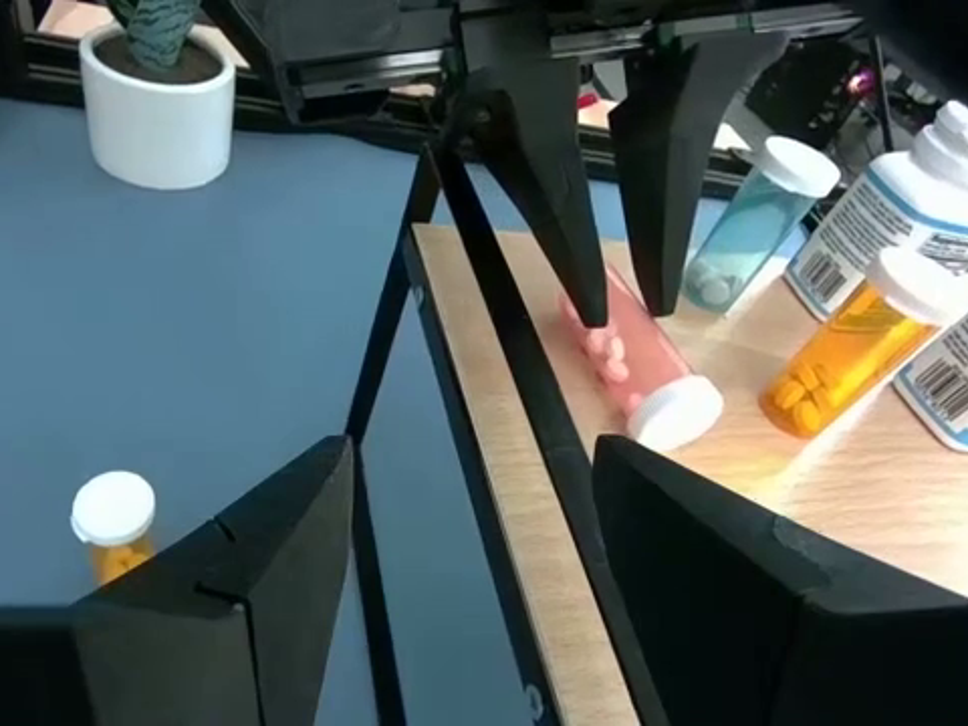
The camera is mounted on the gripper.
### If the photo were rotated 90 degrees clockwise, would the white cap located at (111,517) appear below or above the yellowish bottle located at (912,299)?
above

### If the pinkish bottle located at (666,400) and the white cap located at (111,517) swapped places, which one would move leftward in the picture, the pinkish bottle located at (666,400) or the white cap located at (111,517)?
the pinkish bottle

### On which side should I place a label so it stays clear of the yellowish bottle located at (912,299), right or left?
left

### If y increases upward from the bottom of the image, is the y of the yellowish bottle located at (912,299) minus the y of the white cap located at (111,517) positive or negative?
positive

